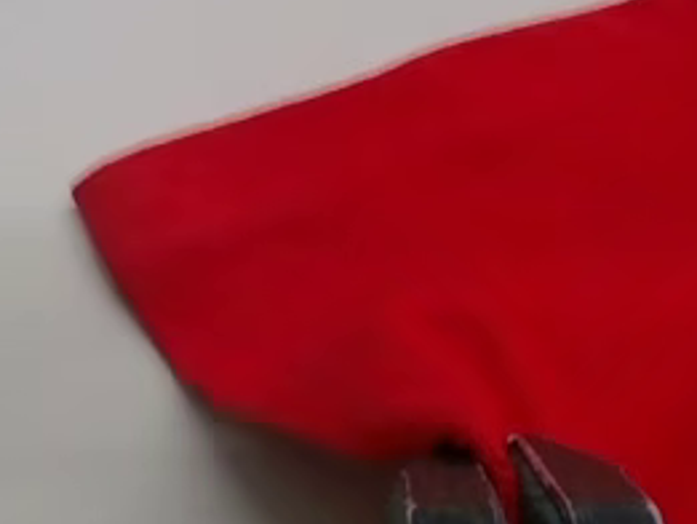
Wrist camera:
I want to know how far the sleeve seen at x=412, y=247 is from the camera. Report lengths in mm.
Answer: 129 millimetres
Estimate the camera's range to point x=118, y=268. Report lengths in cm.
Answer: 13.0 centimetres
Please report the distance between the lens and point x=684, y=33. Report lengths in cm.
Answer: 15.9 centimetres
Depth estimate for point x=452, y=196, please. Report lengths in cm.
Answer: 13.6 centimetres
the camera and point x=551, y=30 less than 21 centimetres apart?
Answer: Yes
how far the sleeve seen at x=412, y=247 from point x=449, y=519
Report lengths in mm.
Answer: 62 millimetres
